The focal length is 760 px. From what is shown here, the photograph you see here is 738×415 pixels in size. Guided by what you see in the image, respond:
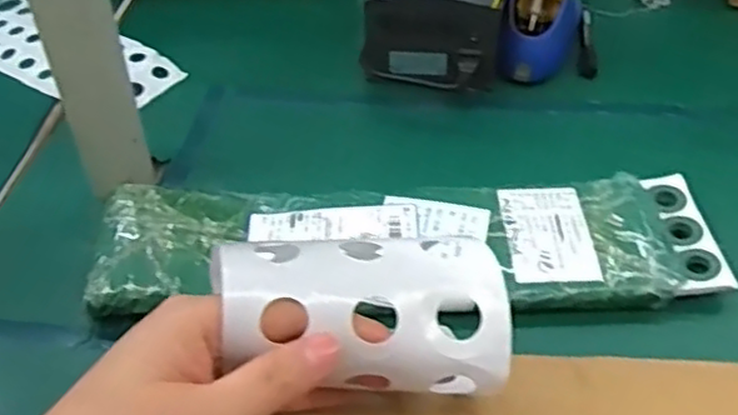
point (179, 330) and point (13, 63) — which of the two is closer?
point (179, 330)

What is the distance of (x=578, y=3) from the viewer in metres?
0.829

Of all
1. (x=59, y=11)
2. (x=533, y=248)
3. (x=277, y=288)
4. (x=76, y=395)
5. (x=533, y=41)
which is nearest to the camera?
(x=76, y=395)

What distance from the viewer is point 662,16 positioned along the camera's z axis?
83.5 cm

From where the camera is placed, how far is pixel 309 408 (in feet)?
1.055

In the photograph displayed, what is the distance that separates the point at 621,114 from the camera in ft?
2.352

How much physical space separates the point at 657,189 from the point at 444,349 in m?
0.376

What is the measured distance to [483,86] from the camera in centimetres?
74.4

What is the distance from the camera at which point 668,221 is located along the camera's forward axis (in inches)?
22.91

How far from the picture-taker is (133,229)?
55.3 cm

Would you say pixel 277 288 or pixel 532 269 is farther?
pixel 532 269

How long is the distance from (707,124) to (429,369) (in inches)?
21.42

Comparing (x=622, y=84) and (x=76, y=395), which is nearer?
(x=76, y=395)

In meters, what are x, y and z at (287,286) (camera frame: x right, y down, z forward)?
(-0.031, 0.030, 0.286)

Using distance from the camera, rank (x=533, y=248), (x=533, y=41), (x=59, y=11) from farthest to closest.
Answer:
1. (x=533, y=41)
2. (x=533, y=248)
3. (x=59, y=11)

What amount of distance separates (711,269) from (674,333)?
0.173 feet

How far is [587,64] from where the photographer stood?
2.515 feet

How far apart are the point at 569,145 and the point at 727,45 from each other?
22.9cm

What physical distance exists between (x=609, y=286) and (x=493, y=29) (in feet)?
0.970

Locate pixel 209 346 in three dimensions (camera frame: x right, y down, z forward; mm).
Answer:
(-58, 50, 272)

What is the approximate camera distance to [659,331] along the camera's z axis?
0.560m

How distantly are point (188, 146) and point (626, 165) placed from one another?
1.362 ft

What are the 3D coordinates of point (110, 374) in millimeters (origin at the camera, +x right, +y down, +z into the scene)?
(-90, 58, 262)
